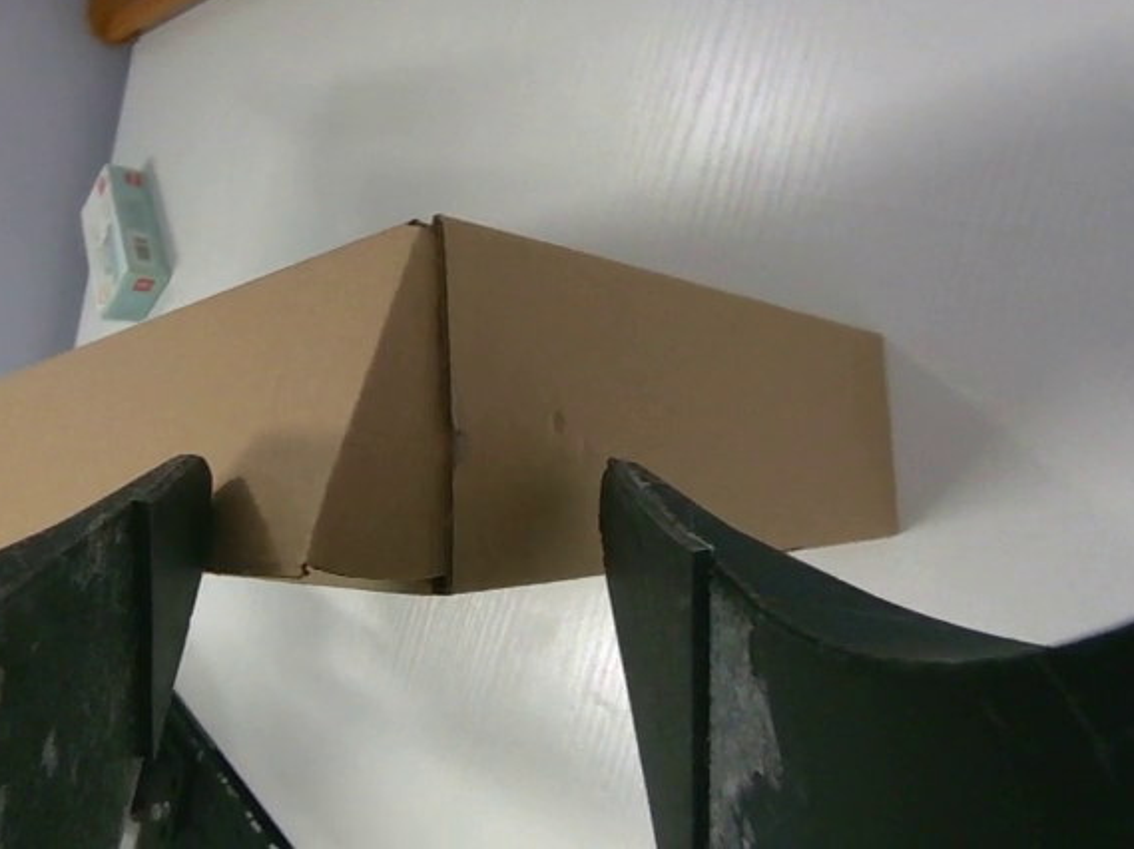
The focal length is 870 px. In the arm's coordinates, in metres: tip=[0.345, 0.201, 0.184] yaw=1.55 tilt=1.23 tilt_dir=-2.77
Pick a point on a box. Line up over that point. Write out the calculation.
Box: at (409, 389)
Spot straight below the gripper: (407, 475)
Gap right in the image ≈ 0.010 m
Gap up in the image ≈ 0.013 m
Image right, in the arm's axes = (cos(yaw), sin(yaw)) = (cos(1.55), sin(1.55)) = (0.021, 1.000)
Image up, in the arm's axes = (-sin(yaw), cos(yaw)) = (-1.000, 0.021)
Move = gap right × image right + gap up × image up = 0.010 × (0.021, 1.000) + 0.013 × (-1.000, 0.021) = (-0.013, 0.010) m
New position = tip + move = (0.345, 0.201) + (-0.013, 0.010) = (0.332, 0.211) m
Length of the move = √((-0.013)² + 0.010²) = 0.016 m
Lined up to begin with (within 0.02 m)? 0.016 < 0.02, so yes
